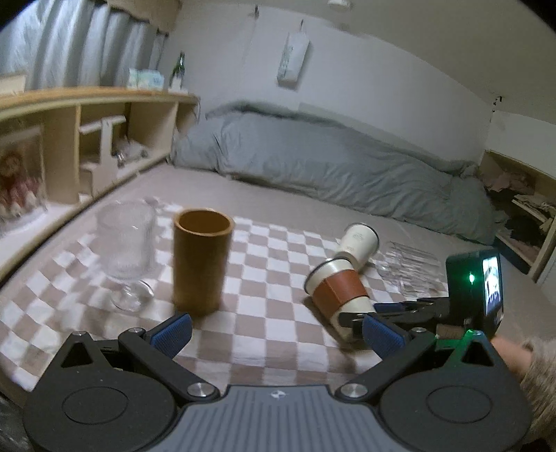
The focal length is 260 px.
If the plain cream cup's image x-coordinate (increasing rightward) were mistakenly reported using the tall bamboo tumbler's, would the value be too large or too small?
too small
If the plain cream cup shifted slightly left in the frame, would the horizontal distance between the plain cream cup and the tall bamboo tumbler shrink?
yes
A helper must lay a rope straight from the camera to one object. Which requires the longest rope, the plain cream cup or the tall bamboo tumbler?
the plain cream cup
